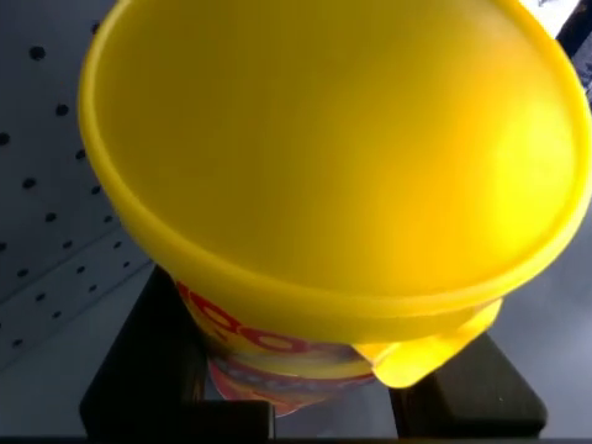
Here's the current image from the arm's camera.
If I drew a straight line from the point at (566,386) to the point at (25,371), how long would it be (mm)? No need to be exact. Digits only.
321

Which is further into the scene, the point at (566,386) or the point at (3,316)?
point at (566,386)

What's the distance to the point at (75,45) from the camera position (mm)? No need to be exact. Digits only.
156

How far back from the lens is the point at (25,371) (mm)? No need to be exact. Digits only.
227

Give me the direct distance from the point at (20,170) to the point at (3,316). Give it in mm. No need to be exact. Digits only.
92

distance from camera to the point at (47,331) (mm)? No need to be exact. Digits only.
236

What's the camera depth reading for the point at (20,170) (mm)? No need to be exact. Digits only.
168

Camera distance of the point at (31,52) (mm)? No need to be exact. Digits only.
148

